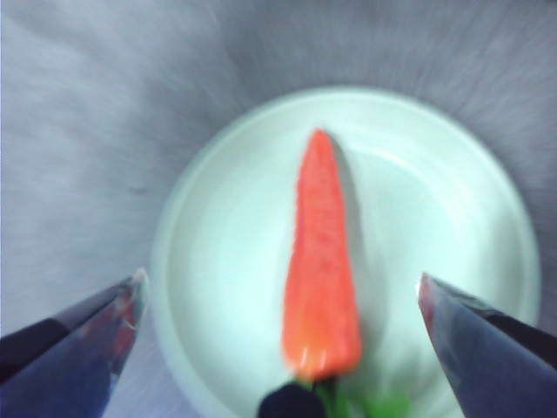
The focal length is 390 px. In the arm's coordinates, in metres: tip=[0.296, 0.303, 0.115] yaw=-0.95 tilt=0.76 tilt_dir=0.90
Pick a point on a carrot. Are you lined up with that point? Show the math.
Carrot: pixel (322, 261)
Going straight down, the gripper lands at: (315, 303)
Error right in the image: about 0.003 m
Error up in the image: about 0.020 m
Image right, in the arm's axes = (cos(yaw), sin(yaw)) = (cos(-0.95), sin(-0.95)) = (0.582, -0.813)
Image up, in the arm's axes = (-sin(yaw), cos(yaw)) = (0.813, 0.582)
Move = error right * image right + error up * image up = 0.003 * (0.582, -0.813) + 0.020 * (0.813, 0.582) = (0.018, 0.009) m
Target = tip + move = (0.296, 0.303) + (0.018, 0.009) = (0.314, 0.312) m
Length of the move = sqrt(0.018^2 + 0.009^2) = 0.02012 m
Lined up (within 0.02 m)? 0.02012 >= 0.02, so no
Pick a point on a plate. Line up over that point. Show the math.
Plate: pixel (225, 252)
Going straight down, the gripper lands at: (315, 303)
Error right in the image: about -0.063 m
Error up in the image: about 0.035 m
Image right, in the arm's axes = (cos(yaw), sin(yaw)) = (cos(-0.95), sin(-0.95)) = (0.582, -0.813)
Image up, in the arm's axes = (-sin(yaw), cos(yaw)) = (0.813, 0.582)
Move = error right * image right + error up * image up = -0.063 * (0.582, -0.813) + 0.035 * (0.813, 0.582) = (-0.008, 0.072) m
Target = tip + move = (0.296, 0.303) + (-0.008, 0.072) = (0.288, 0.375) m
Length of the move = sqrt((-0.008)^2 + 0.072^2) = 0.072 m
Lined up already (within 0.02 m)? 0.072 >= 0.02, so no
